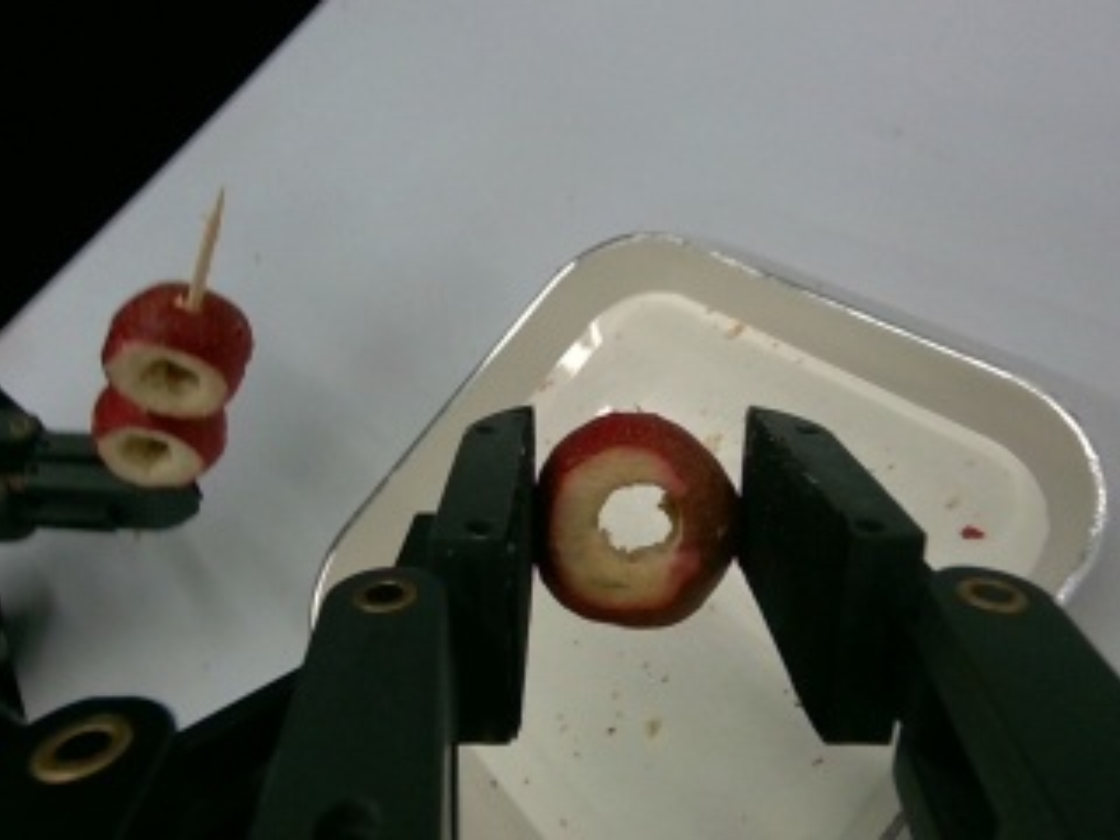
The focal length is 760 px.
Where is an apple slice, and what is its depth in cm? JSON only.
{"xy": [631, 586], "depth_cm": 8.2}
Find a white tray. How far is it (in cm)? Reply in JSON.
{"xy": [670, 747], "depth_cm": 16.5}
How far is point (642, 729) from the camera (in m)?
0.17
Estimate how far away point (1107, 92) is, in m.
0.19
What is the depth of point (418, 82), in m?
0.36
